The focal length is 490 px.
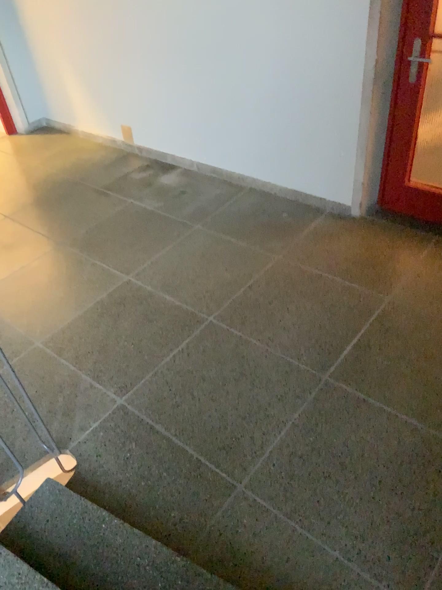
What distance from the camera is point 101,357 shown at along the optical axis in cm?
260

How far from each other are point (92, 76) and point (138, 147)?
72cm

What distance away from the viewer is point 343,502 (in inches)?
74.1

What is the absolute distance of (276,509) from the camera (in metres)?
1.88

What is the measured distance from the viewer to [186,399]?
234cm

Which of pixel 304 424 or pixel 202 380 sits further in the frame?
pixel 202 380

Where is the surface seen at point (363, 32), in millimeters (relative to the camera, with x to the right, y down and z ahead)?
(775, -1381, 2646)

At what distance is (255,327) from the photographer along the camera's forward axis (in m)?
2.65

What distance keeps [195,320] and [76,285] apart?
871 mm

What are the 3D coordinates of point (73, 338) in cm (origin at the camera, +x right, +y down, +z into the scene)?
(-81, 28, 273)

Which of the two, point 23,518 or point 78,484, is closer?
point 23,518

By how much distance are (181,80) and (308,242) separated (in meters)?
1.60

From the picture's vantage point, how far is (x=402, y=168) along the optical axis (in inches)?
122

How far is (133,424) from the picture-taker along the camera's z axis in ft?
7.40

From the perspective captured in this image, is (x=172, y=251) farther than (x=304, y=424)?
Yes

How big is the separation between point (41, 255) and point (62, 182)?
3.54ft

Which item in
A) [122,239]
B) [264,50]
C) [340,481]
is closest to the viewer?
[340,481]

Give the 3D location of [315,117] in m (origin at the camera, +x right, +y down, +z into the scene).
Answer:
(0.61, -1.09, 3.12)

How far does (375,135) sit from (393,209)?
1.74ft

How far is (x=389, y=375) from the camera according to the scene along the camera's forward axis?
231cm

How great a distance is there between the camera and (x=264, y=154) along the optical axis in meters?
3.57

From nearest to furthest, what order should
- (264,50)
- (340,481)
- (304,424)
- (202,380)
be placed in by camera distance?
(340,481)
(304,424)
(202,380)
(264,50)

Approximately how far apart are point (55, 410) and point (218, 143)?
2374 mm
